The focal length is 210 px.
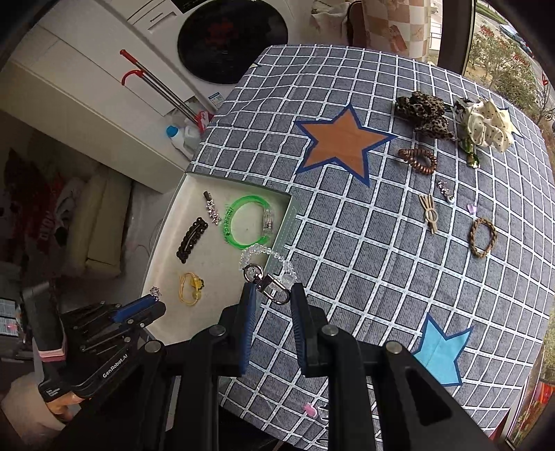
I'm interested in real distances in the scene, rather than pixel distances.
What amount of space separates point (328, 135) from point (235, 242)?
218 millimetres

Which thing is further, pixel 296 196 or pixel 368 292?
pixel 296 196

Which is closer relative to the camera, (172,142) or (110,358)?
(110,358)

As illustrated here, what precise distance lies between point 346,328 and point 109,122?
104.1cm

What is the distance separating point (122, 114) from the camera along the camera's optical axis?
68.2 centimetres

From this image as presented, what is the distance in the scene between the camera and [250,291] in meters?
0.110

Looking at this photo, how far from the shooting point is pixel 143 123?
0.817 meters

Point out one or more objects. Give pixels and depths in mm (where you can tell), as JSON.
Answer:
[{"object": "grey-blue tablecloth", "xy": [364, 250], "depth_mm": 249}, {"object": "desk", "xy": [381, 243], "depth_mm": 242}, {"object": "light blue star", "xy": [442, 354]}, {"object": "orange star", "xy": [341, 144], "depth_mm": 286}]

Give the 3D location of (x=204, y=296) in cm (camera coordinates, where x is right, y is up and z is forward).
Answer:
(-10.5, -9.3, 31.0)

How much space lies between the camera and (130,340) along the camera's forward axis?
0.502 ft

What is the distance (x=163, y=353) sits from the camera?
2.54 inches

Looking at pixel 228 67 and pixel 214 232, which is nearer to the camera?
pixel 214 232

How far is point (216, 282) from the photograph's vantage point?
307 mm

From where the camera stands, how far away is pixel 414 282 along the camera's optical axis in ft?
0.709

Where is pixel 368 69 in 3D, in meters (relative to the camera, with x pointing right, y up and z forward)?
(0.195, 0.338, 0.298)

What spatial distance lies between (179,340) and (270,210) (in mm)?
268

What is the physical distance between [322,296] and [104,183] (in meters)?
1.327

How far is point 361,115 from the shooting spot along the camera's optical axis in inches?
11.23
